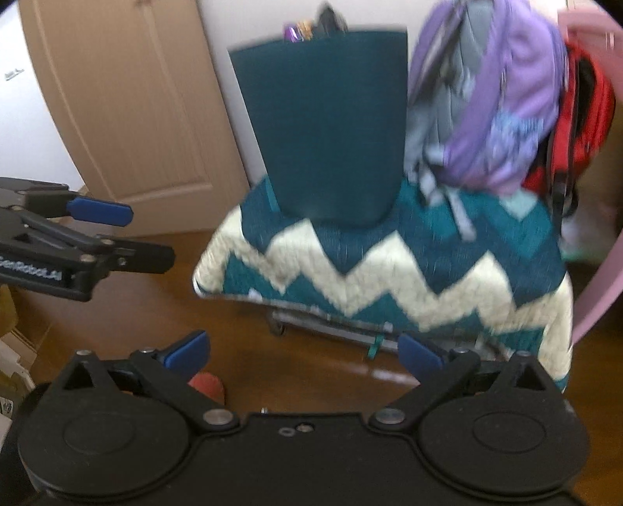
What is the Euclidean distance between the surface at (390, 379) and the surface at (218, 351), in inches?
17.8 in.

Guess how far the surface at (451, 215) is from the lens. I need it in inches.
16.8 in.

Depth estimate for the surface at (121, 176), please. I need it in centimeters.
91.6 cm.

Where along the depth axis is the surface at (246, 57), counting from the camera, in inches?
11.0 in.

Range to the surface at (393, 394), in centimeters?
59.0 cm.

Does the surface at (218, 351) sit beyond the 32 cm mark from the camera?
Yes.

